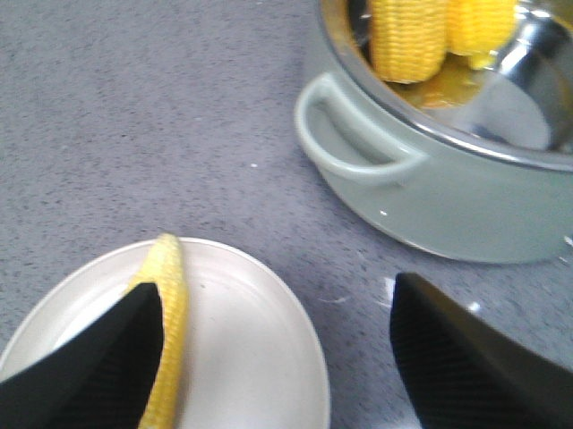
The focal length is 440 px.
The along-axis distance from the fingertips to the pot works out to 10 centimetres.
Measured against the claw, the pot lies right.
